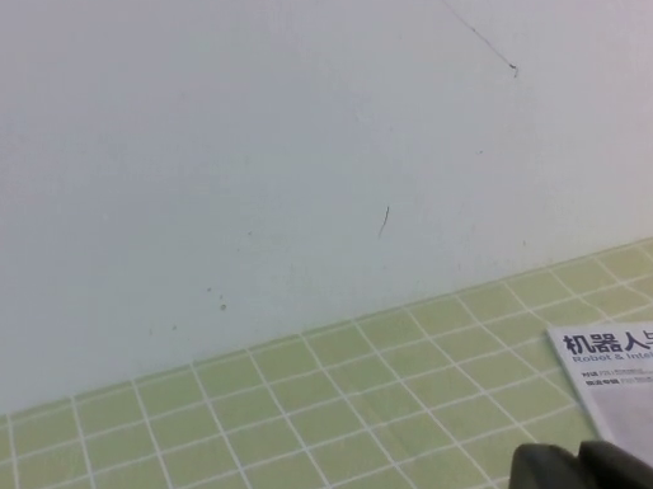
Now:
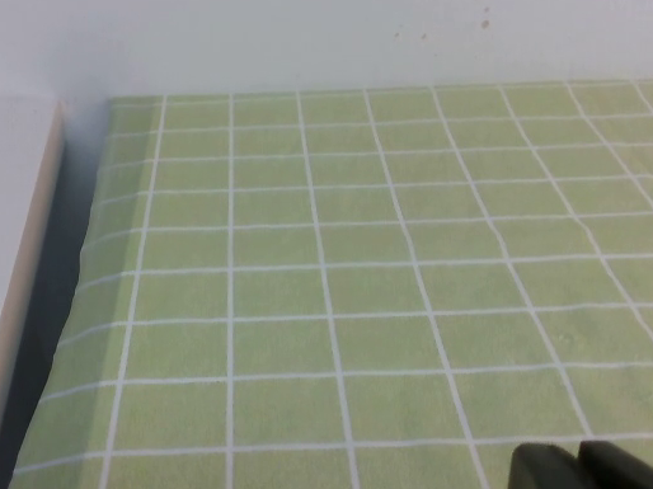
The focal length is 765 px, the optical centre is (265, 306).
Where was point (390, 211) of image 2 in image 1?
out of view
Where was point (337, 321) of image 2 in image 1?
out of view
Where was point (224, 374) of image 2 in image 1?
out of view
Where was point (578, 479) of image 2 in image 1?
on the gripper
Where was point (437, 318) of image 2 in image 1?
out of view
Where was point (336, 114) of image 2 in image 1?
[111, 417]
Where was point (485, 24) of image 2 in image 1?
[223, 308]
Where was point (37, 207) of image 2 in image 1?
out of view
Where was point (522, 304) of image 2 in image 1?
out of view
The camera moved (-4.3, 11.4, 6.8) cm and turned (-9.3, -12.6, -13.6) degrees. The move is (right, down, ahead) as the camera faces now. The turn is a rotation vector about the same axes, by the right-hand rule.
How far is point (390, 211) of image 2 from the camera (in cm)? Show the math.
Same point in image 1: out of view, so can't triangulate
Depth by eye: about 46.2 cm
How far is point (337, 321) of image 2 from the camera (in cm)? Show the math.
Same point in image 1: out of view, so can't triangulate
Depth by eye: about 38.3 cm
